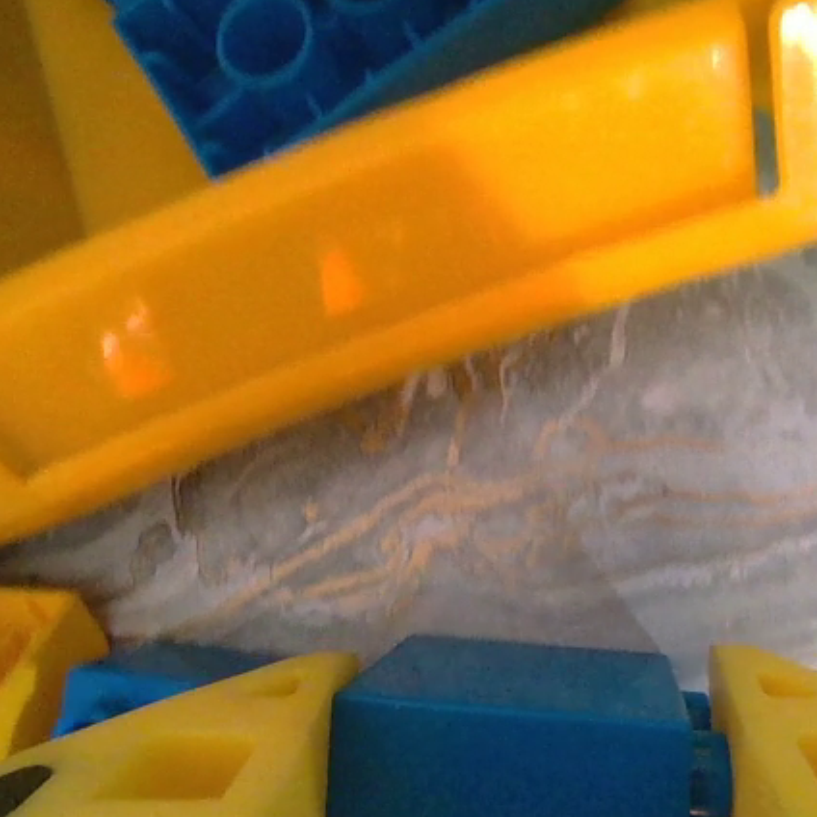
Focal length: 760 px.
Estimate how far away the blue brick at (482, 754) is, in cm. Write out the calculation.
Actual span ≈ 3.7 cm
Opposite edges: (330, 754), (692, 754)
Span in pixels = 692 - 330 = 362 px
Distance = focal length · actual span / span in pixels = 760 · 3.7 / 362 = 7.8 cm
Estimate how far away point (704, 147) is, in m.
0.074
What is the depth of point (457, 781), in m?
0.077
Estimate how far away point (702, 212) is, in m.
0.078
